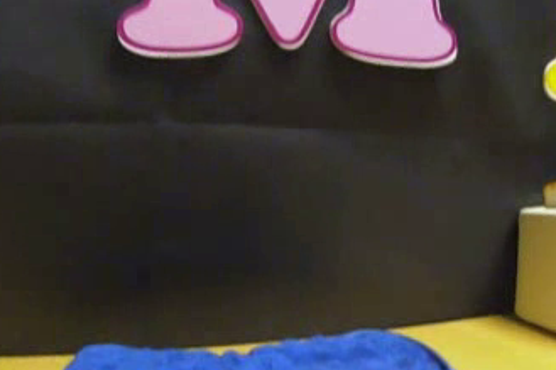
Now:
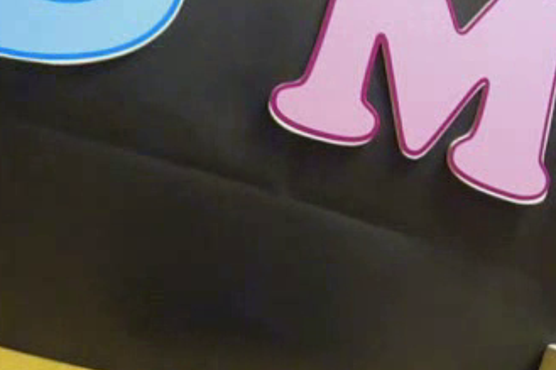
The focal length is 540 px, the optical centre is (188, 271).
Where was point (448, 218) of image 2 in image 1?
[356, 101]
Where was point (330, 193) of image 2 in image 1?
[217, 108]
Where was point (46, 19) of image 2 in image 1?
out of view
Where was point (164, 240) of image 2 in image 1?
[62, 204]
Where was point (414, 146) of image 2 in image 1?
[290, 35]
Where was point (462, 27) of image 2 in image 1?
out of view
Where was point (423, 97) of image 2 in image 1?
out of view
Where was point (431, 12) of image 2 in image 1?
out of view
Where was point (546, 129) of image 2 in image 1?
out of view
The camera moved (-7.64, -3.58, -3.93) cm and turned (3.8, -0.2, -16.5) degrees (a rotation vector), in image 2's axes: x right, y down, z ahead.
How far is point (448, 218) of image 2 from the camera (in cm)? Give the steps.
Match in image 1: (356, 101)
Lens distortion: too large to triangulate
Depth by eye ≈ 55.5 cm
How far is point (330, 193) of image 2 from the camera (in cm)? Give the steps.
Match in image 1: (217, 108)
Lens distortion: too large to triangulate
Depth by eye ≈ 54.9 cm
